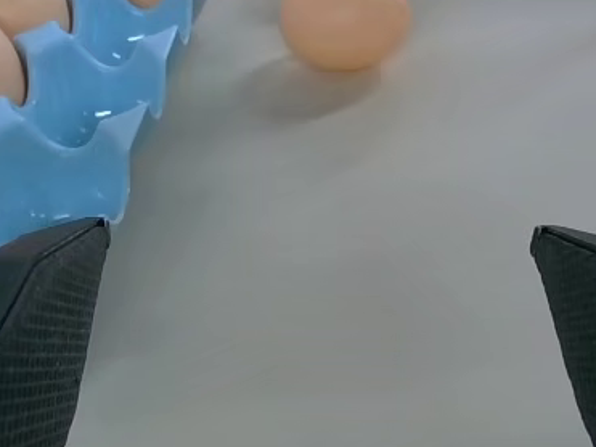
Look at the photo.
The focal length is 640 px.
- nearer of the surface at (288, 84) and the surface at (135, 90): surface at (135, 90)
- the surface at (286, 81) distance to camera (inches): 9.6
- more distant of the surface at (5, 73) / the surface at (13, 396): surface at (5, 73)
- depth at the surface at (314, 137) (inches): 8.7
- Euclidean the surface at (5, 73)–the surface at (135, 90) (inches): 1.6
